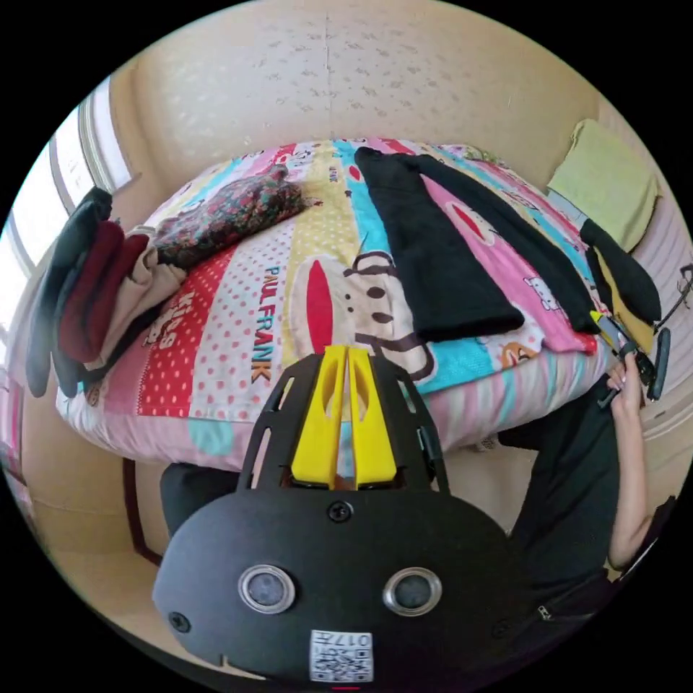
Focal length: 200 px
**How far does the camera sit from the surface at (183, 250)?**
about 33.5 centimetres

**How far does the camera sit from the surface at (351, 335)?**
about 27.8 centimetres

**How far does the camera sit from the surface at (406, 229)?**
about 36.2 centimetres

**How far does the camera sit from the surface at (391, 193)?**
about 46.0 centimetres

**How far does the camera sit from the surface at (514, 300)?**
about 31.0 centimetres

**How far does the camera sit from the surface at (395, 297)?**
about 31.3 centimetres

